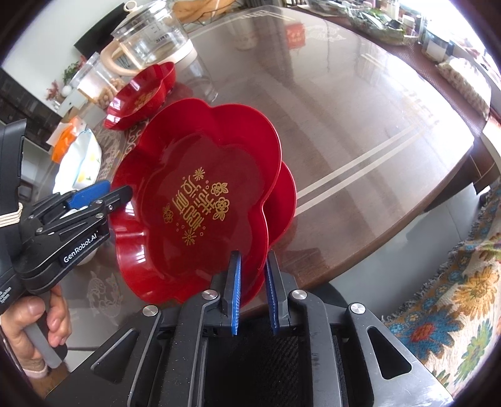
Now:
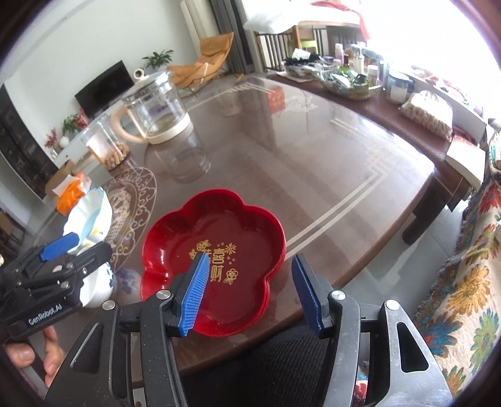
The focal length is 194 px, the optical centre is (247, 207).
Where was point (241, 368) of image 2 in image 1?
[229, 343]
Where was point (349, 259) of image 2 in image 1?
[373, 229]
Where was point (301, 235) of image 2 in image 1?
[319, 185]
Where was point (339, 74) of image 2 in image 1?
[371, 14]
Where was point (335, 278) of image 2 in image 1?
[357, 249]
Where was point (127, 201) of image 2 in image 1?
[117, 140]
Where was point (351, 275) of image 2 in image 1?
[372, 248]
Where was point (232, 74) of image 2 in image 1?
[248, 8]
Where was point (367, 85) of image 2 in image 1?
[402, 32]
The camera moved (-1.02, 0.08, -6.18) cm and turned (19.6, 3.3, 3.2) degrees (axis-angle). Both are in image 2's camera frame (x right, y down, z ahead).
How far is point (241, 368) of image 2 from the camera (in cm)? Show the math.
Same point in image 1: (229, 343)
Lens distortion: too large to triangulate
Depth by eye ≈ 16.8 cm
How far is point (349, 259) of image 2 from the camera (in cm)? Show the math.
Same point in image 1: (373, 229)
Lens distortion: too large to triangulate
Depth by eye ≈ 21.0 cm
